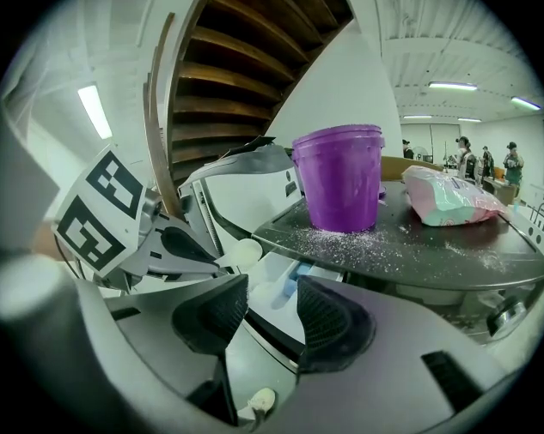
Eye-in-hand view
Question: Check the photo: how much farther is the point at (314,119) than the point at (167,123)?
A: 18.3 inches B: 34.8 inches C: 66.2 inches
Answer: A

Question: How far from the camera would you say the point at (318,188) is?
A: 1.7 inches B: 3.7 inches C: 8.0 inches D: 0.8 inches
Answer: C

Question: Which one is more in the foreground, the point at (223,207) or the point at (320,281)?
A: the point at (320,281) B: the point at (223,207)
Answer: A

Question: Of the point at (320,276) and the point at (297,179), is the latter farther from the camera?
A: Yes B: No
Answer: A

